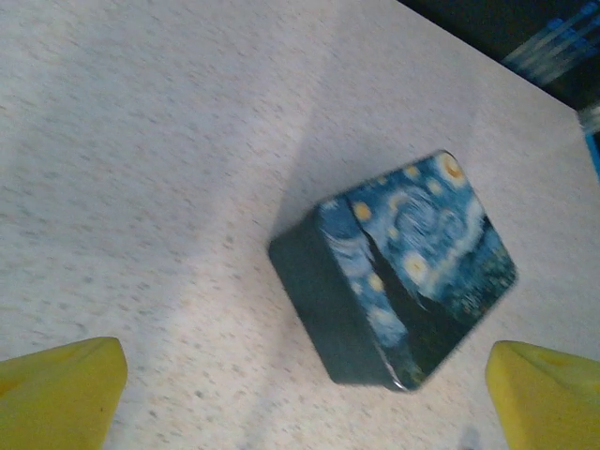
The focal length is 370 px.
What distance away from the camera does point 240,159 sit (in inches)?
11.80

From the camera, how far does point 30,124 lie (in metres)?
0.230

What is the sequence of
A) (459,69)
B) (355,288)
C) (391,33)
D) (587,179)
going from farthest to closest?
(587,179) > (459,69) > (391,33) > (355,288)

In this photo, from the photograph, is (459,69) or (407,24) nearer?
(407,24)

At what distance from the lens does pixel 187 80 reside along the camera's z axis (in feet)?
0.985

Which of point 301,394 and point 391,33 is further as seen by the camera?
point 391,33

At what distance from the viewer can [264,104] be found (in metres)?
0.333

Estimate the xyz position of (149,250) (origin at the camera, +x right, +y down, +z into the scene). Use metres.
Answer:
(-0.099, 0.017, 0.241)

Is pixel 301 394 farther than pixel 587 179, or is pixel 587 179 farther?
pixel 587 179

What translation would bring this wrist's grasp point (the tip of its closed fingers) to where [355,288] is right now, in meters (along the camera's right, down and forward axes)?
(0.032, 0.004, 0.126)

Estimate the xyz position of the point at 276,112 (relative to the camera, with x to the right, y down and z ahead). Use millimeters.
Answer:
(-22, -104, 336)

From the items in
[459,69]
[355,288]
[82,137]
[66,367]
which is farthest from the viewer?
[459,69]

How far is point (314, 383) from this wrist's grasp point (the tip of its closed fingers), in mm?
192

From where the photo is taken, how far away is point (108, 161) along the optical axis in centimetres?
24.7

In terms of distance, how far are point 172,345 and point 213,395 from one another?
0.041 metres

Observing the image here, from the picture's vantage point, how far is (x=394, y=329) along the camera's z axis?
0.733 ft

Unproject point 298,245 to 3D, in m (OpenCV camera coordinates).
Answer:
(-0.001, 0.014, 0.243)

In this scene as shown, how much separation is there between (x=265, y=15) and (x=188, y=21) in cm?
9.0

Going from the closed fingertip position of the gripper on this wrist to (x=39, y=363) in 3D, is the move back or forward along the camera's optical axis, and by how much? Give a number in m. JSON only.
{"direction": "back", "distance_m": 0.019}

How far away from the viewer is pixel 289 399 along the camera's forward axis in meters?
0.253

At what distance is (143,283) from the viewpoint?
0.232 meters

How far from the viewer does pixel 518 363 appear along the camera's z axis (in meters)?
0.081

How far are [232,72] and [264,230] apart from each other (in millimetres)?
149

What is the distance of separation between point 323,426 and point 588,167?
0.714 m

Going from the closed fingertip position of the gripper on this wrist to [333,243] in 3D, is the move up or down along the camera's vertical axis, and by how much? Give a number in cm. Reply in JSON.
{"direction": "up", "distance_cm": 2.3}

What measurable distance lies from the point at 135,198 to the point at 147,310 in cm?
7.6

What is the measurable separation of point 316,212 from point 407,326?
0.092 metres
